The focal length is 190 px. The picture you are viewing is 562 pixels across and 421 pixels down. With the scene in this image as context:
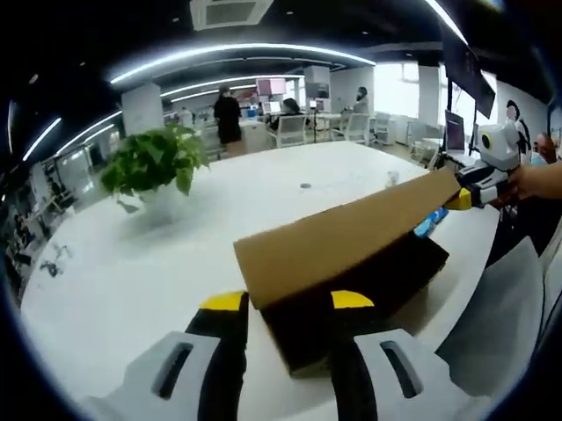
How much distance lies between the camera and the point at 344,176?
0.703m

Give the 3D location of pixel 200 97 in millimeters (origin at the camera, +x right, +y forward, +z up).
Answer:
(-2670, 4832, 3644)

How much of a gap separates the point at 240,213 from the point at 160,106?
5804mm

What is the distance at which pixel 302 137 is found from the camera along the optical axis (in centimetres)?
277.4

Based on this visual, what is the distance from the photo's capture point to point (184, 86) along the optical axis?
4.401 m

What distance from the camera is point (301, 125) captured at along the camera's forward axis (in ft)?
8.575

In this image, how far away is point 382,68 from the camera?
376.9 cm

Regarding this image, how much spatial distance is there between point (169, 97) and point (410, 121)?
23.474 feet

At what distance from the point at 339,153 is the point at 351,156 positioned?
85 millimetres

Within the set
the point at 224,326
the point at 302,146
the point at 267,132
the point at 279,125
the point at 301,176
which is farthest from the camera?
the point at 267,132

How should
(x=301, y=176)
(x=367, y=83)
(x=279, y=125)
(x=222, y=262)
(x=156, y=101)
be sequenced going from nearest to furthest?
(x=222, y=262)
(x=301, y=176)
(x=279, y=125)
(x=156, y=101)
(x=367, y=83)

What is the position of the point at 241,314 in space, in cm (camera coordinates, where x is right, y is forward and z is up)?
(-2.1, 8.3, -5.3)

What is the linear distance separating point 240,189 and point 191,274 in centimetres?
39.4

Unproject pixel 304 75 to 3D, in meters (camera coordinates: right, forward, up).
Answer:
(0.789, 5.235, 4.757)

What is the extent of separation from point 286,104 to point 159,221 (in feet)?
8.171

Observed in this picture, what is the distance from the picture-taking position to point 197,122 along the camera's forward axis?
452.0 centimetres

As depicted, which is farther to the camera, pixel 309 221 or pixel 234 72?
pixel 234 72

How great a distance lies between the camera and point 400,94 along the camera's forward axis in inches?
143.45

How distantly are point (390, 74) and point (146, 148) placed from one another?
241.61 inches

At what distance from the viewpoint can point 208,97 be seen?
4925mm

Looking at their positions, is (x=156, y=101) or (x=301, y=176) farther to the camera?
(x=156, y=101)

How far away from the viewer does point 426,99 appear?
2.991 m
